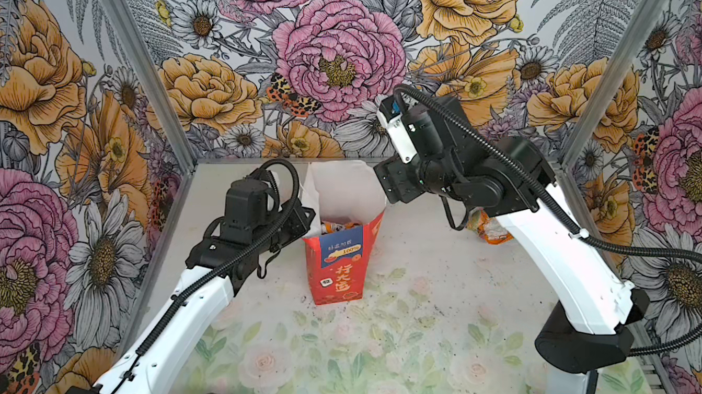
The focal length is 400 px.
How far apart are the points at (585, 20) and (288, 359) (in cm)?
103.6
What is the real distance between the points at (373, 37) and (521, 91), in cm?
43.7
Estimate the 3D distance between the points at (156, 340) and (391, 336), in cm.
55.2
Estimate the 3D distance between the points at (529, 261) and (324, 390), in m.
0.585
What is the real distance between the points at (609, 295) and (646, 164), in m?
0.666
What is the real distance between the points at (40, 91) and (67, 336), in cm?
45.9
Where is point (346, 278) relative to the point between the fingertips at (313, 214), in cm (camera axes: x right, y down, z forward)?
6.4, 14.1, 5.4
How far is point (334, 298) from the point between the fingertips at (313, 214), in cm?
22.2
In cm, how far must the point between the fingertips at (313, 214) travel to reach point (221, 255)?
26.8
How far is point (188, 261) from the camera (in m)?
0.545
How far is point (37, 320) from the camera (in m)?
0.693
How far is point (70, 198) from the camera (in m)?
0.772
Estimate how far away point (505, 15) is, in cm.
93.6
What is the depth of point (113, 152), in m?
0.900
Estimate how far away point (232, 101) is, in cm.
110.8
